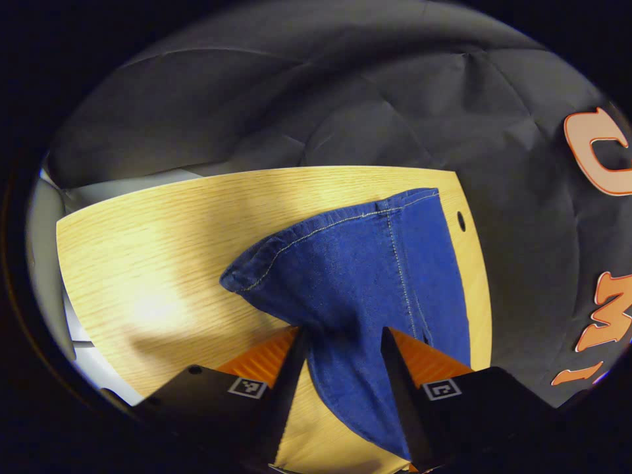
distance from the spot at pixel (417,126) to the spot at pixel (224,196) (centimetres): 64.4
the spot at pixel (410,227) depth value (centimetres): 26.0
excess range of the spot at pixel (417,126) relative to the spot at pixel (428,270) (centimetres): 25.3
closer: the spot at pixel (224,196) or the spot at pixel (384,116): spot at pixel (224,196)
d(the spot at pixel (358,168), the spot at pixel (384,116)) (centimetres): 46.9
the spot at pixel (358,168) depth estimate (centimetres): 24.2
